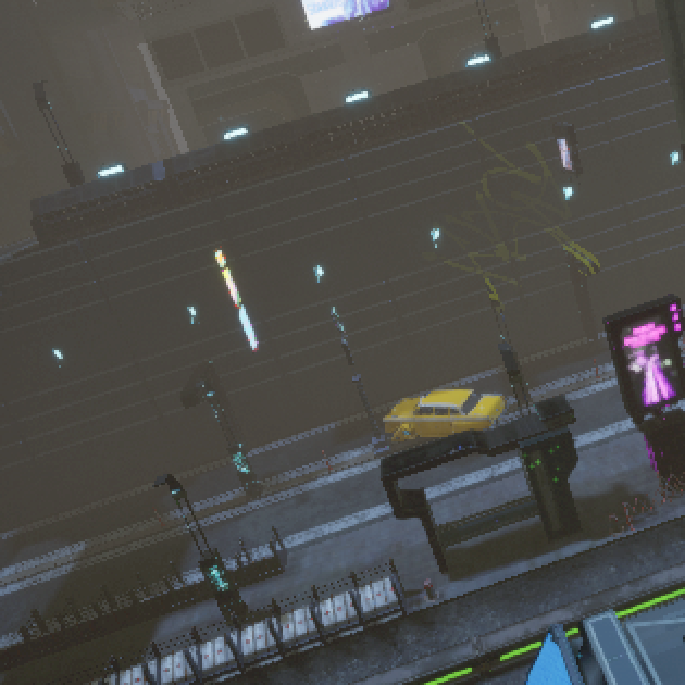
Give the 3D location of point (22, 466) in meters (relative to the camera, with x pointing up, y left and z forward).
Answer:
(-5.40, 14.20, 36.31)

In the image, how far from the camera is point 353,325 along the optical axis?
3350cm

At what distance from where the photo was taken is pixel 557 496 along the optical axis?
20699 millimetres

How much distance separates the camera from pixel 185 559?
94.3ft

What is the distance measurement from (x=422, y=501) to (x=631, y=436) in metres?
8.59

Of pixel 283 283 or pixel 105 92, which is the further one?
pixel 105 92

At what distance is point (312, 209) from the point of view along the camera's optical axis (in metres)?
31.8

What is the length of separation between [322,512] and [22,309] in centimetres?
1640

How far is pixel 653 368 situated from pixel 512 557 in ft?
23.5

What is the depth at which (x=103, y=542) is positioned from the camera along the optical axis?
107 ft

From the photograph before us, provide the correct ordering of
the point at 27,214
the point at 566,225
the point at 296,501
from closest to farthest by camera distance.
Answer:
the point at 296,501 → the point at 566,225 → the point at 27,214

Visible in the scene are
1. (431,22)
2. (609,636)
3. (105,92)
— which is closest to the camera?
(609,636)

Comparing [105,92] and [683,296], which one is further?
[105,92]

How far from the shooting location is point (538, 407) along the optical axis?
20930 millimetres

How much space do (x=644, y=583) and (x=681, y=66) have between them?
1441cm

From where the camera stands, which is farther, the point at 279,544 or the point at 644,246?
the point at 644,246

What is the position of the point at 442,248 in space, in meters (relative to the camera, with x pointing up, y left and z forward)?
(4.49, -4.85, 32.31)

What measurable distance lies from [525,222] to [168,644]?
854 inches

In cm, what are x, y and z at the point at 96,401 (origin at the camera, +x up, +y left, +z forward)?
(-243, 1081, 3513)

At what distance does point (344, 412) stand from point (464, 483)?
34.0ft

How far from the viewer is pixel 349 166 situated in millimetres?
31088

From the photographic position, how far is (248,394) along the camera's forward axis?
34.8 meters

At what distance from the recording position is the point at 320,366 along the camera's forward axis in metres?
34.2
